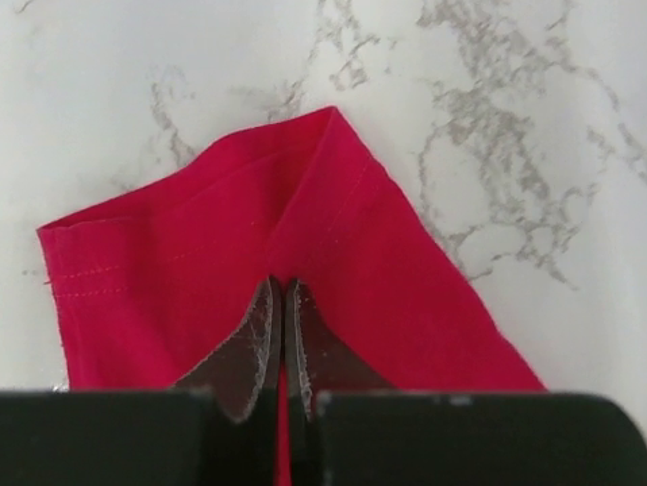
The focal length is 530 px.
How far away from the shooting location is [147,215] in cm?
15.8

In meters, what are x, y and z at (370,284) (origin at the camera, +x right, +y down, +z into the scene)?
(0.014, 0.012, 0.162)

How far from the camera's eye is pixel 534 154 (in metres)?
0.181

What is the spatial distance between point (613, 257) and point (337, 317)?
97 millimetres

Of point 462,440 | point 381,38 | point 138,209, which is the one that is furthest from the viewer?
point 381,38

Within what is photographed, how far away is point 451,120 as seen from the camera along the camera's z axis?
179 millimetres

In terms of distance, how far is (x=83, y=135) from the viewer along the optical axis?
0.532 feet

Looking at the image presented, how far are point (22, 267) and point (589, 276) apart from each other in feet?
0.595

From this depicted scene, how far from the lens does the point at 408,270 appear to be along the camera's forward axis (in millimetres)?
165

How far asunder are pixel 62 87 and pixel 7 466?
0.160 metres

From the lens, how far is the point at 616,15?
0.627ft

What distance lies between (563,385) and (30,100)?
19.4cm

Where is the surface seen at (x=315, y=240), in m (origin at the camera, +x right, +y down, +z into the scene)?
(-0.003, -0.001, 0.160)

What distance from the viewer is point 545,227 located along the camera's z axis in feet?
0.587

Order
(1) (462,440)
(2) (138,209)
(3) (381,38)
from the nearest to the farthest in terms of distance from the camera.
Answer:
(1) (462,440)
(2) (138,209)
(3) (381,38)

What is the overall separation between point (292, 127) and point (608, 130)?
0.110 meters

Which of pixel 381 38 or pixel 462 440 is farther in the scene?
pixel 381 38

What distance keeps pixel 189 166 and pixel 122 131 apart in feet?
0.084

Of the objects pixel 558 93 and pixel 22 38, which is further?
pixel 558 93

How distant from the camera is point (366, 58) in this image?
0.177 m

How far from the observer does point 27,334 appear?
15.4 cm

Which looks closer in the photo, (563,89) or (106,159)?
(106,159)

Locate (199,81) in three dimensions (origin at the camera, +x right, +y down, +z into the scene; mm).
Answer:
(-41, -53, 169)
